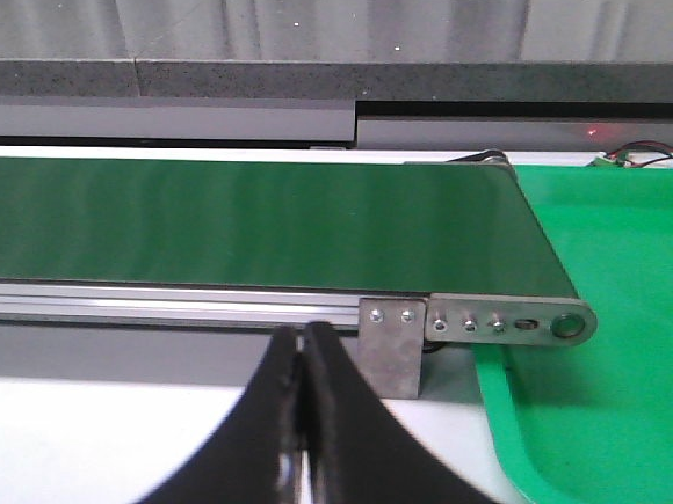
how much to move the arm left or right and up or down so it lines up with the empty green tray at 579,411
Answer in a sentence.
Aligning the claw with the empty green tray at 579,411 in the gripper's frame takes 145 mm right and 132 mm down.
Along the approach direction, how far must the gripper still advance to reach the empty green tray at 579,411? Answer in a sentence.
The empty green tray at 579,411 lies ahead of the gripper tips, along the gripper axis, by 144 mm.
